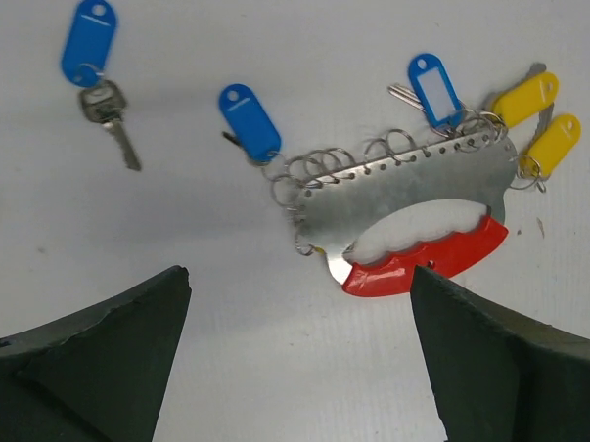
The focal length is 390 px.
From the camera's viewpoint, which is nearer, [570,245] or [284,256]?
[284,256]

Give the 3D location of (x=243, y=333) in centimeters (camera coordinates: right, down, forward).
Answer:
(-3.3, 7.3, 24.6)

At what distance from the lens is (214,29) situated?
8.69 inches

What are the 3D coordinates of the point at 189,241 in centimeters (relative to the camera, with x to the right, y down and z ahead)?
(-6.4, 1.2, 23.5)

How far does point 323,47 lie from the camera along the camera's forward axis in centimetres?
22.8

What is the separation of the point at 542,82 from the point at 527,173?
0.188 feet

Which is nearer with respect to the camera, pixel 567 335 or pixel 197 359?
pixel 567 335

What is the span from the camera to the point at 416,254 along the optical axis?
0.24 m

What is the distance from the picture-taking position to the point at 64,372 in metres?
0.07

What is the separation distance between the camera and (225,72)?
0.22 m

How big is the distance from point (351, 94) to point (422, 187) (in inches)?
2.87

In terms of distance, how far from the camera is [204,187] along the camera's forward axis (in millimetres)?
232

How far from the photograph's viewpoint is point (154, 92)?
22.2 cm

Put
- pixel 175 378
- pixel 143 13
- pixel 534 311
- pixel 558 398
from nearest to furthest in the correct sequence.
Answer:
1. pixel 558 398
2. pixel 143 13
3. pixel 175 378
4. pixel 534 311

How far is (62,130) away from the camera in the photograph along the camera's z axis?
219 millimetres

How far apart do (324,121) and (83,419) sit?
196mm

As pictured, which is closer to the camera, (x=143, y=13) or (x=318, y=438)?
(x=143, y=13)

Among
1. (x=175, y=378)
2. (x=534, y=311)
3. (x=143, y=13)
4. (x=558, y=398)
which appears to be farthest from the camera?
(x=534, y=311)

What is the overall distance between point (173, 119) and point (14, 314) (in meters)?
0.15

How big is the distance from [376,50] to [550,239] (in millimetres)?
175

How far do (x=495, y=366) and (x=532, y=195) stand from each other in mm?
215

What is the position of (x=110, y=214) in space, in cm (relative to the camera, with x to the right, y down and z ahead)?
(-11.0, -0.4, 22.8)

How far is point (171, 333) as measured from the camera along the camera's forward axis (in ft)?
0.42
